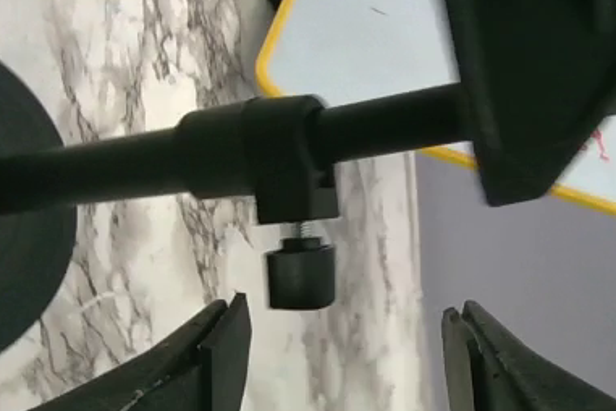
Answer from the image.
### how far forward along the approach axis is the whiteboard at (361, 29) relative to the finger tips
Use mm. A rough figure will do. Leave out the unit.
262

### aim check on the whiteboard at (361, 29), tolerance 49 mm
no

